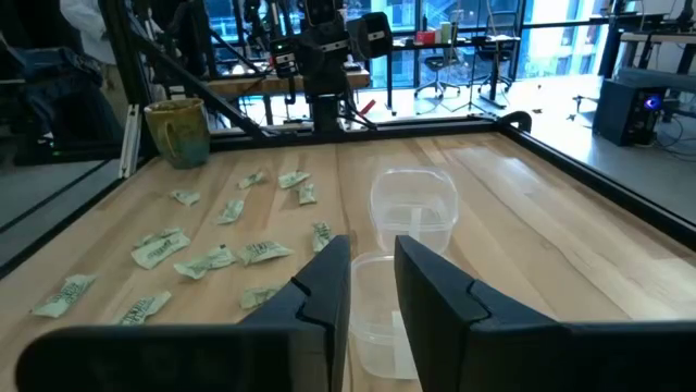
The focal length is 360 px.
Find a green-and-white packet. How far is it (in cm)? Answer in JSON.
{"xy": [78, 282], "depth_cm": 35.5}
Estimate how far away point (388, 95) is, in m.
4.22
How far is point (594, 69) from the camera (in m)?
4.50
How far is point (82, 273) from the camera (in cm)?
37.3
